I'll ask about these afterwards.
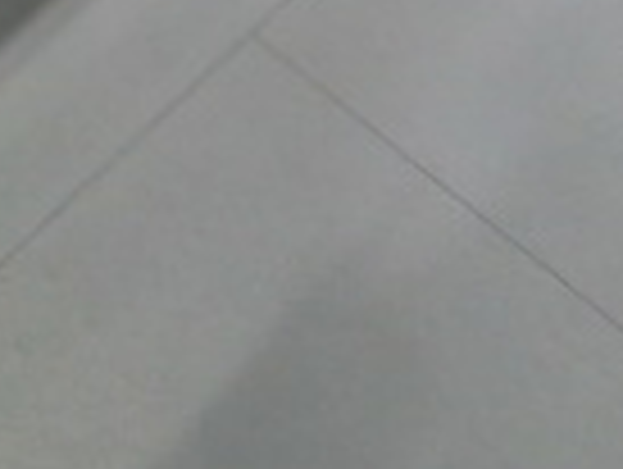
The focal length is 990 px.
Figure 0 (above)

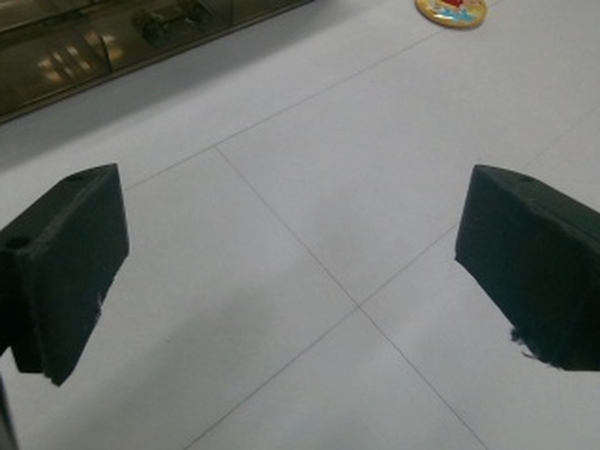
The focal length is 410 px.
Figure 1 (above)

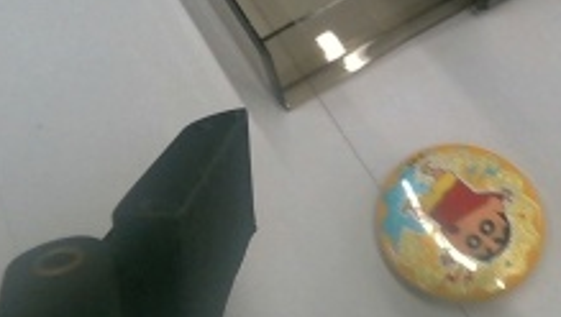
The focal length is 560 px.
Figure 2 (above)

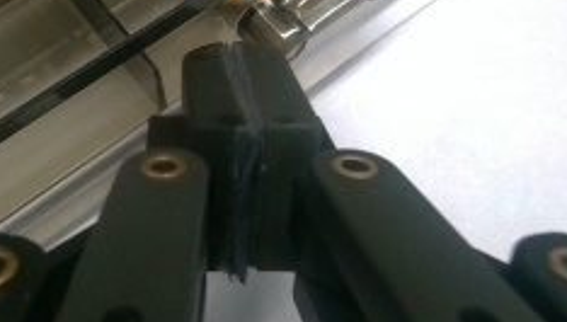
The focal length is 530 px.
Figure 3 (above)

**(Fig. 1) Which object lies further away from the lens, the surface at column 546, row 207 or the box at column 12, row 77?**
box at column 12, row 77

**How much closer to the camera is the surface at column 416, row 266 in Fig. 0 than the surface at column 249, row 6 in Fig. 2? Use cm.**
3.4

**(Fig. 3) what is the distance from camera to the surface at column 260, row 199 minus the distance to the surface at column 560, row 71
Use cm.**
-4.3

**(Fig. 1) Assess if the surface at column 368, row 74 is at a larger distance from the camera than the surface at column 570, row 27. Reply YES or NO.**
NO

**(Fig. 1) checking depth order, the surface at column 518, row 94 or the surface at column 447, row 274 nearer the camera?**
surface at column 447, row 274

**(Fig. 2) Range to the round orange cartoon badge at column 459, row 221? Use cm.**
14.0

